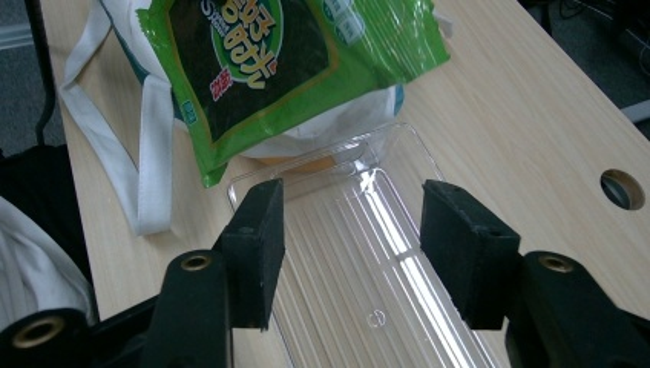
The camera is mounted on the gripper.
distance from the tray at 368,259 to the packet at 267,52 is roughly 21.1 cm
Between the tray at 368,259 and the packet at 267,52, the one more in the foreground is the packet.
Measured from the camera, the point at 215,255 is 7.1 cm away.
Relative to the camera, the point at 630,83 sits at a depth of 126.9 cm.
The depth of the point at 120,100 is 34.2 cm.
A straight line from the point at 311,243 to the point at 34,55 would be 142.7 cm long.
